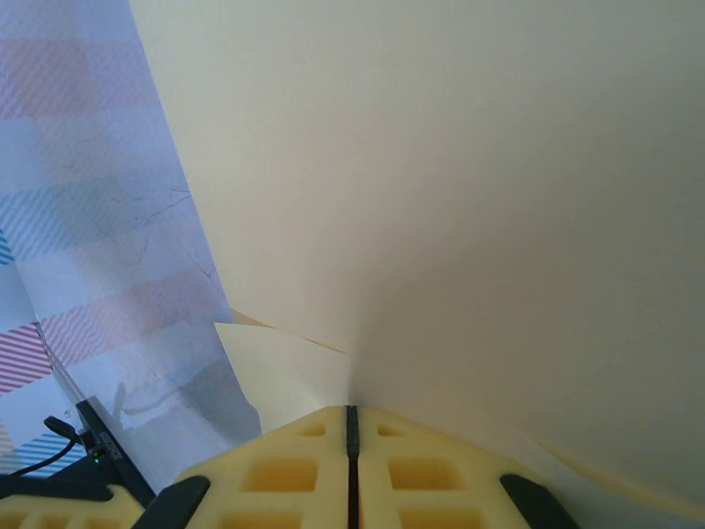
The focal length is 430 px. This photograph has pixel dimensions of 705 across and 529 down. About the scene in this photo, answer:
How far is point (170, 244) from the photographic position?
0.14 meters

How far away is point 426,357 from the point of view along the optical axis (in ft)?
0.24

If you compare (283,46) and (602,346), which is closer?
(602,346)

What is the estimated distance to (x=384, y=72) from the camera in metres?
0.06

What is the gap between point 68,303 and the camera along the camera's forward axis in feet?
1.07

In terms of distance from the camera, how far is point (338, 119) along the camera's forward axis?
0.07 meters

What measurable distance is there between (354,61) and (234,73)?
0.03 meters

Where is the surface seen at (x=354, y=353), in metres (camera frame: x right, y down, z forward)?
(0.001, 0.018, 0.089)

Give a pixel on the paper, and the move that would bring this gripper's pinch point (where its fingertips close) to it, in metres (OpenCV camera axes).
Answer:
(441, 198), offset (0.012, -0.045, -0.031)

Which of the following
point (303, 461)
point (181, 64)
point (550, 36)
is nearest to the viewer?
point (550, 36)

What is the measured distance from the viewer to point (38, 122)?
212mm

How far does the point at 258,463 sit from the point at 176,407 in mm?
153

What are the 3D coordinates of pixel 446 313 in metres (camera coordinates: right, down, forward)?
(0.016, 0.007, 0.068)

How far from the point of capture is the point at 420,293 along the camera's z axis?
0.232 feet

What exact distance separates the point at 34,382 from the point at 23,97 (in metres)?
0.53

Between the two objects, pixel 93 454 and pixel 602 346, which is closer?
pixel 602 346

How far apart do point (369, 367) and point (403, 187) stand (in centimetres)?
3.8

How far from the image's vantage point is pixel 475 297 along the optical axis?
0.06 meters
